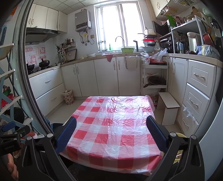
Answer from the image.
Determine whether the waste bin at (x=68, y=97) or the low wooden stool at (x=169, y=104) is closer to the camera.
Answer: The low wooden stool
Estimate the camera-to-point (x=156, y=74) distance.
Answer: 1.17 m
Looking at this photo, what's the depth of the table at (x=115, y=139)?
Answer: 0.33 m
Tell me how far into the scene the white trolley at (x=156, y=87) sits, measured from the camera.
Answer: 1.06 m
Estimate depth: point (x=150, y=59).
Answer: 1.02 m
